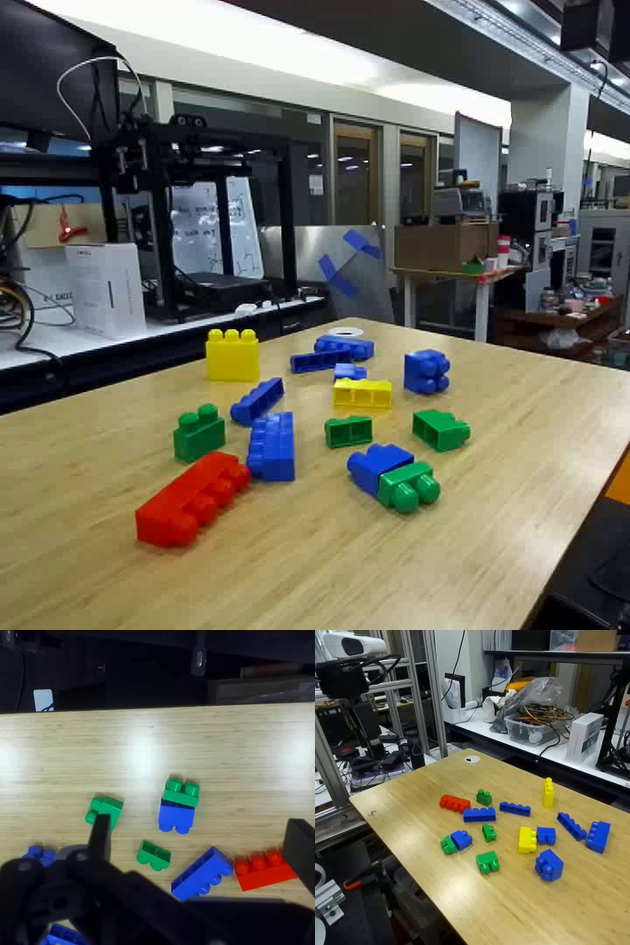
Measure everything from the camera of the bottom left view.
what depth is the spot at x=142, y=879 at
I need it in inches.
Around 3.8 in.

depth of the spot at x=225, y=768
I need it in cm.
About 58.5 cm from the camera.

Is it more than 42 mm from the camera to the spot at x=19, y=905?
Yes.

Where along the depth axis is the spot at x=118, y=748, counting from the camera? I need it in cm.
58.2 cm or so.

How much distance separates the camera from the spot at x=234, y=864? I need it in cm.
That's 64.8 cm.

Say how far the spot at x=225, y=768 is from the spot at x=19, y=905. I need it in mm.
Somewhere around 527 mm.

